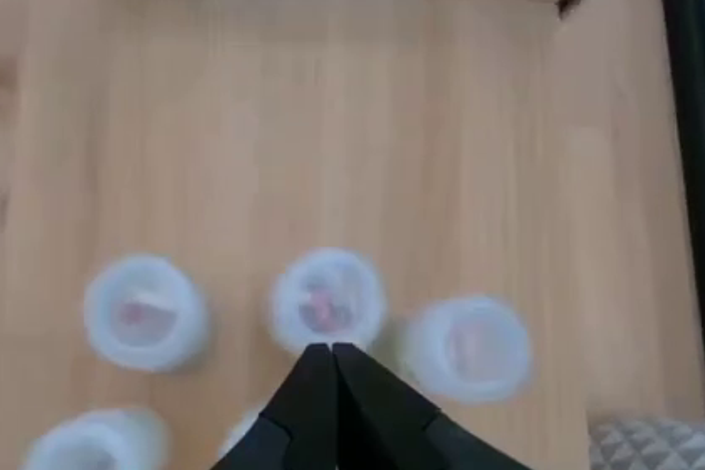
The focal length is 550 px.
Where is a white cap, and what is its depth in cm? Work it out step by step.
Location: (145, 306)
Opposite edges: (146, 255), (146, 370)
Size in pixels = 370 - 255 = 115 px
Actual size ≈ 3.1 cm
Depth = focal length * actual size / size in pixels = 550 * 3.1 / 115 = 14.8 cm
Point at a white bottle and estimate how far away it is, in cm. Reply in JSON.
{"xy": [104, 450], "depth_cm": 14.3}
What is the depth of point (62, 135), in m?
0.361
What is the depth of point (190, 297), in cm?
15.1
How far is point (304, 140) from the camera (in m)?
0.217
